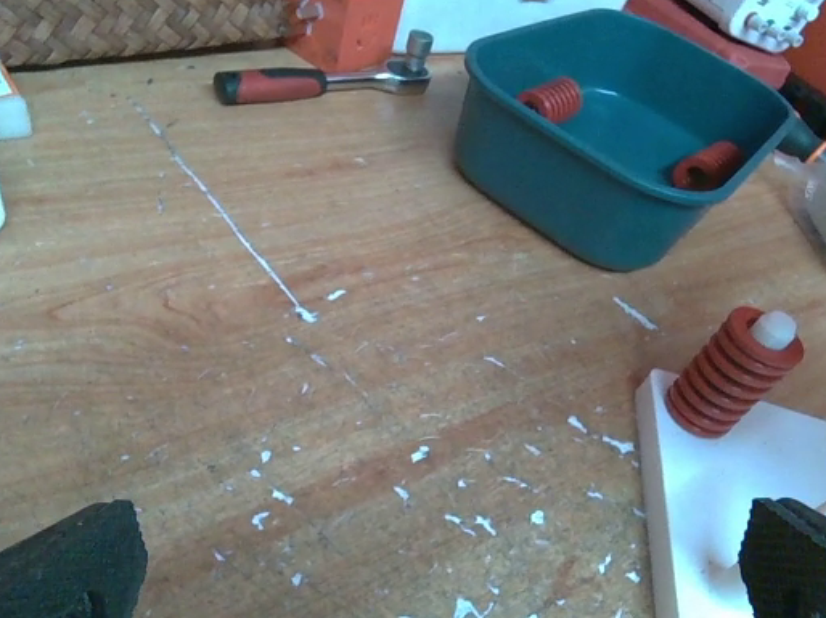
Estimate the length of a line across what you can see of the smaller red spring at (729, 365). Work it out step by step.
Actual size ≈ 2.9 cm
Opposite edges: (707, 343), (760, 397)
Size in the image = √((760 − 707)² + (397 − 343)²) = 76 px
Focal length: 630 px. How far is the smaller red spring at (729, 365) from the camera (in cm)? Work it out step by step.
Distance from the camera = focal length × actual size ÷ size in the image = 630 × 2.9 ÷ 76 = 24.0 cm
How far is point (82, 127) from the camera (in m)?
0.311
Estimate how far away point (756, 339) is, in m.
0.232
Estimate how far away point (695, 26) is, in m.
0.592
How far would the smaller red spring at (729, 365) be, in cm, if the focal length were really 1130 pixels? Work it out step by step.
Distance from the camera = focal length × actual size ÷ size in the image = 1130 × 2.9 ÷ 76 = 43.1 cm
